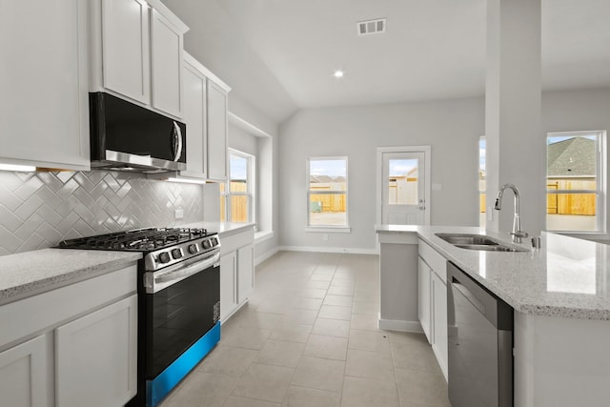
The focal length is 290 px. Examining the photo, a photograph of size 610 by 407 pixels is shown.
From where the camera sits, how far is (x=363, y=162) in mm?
5879

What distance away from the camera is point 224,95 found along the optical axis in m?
3.17

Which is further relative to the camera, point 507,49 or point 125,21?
point 507,49

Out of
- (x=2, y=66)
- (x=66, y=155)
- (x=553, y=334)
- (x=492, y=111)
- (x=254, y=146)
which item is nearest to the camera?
(x=553, y=334)

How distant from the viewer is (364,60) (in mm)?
3947

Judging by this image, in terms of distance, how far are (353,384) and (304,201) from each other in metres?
4.44

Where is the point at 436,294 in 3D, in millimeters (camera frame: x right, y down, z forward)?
(889, 614, 1968)

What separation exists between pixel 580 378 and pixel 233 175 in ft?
15.5

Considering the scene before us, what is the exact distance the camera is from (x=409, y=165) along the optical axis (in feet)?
18.8

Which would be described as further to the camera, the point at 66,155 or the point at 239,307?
the point at 239,307

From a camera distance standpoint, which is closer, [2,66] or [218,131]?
[2,66]

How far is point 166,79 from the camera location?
2.15m

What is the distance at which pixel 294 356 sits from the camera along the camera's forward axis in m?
2.23

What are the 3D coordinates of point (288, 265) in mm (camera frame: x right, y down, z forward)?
(-286, 1062, 4973)

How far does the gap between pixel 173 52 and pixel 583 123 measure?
6.44 meters

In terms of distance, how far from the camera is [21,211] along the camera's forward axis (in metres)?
1.58

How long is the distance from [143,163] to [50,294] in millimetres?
966

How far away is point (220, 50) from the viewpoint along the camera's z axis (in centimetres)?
322

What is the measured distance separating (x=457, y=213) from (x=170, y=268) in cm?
526

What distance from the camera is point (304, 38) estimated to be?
3369 mm

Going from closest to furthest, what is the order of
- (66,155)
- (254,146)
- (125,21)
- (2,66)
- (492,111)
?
(2,66)
(66,155)
(125,21)
(492,111)
(254,146)

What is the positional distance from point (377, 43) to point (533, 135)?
199cm

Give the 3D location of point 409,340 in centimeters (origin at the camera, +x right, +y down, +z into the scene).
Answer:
(89, 117, 247)
